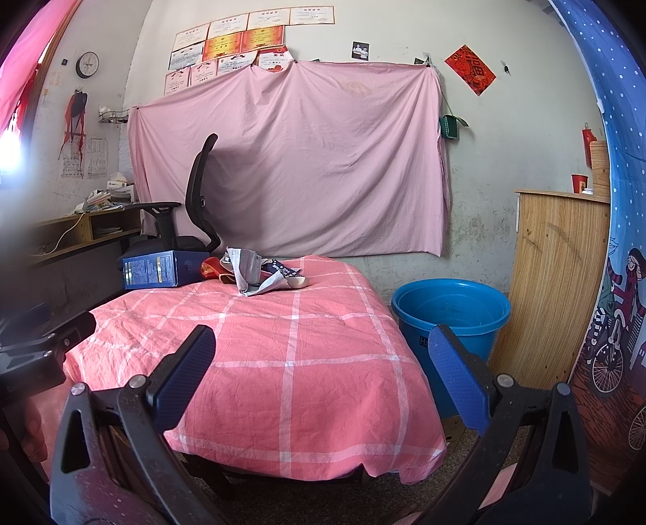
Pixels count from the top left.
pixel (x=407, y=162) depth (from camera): 117.6 centimeters
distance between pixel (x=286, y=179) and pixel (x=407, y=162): 64.0 centimeters
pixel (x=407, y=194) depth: 123.9 centimeters
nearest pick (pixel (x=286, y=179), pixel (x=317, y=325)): pixel (x=317, y=325)
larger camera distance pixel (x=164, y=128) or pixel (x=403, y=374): pixel (x=164, y=128)
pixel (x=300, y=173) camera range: 123.1 centimeters
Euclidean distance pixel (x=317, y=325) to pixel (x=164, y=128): 151.6 centimeters
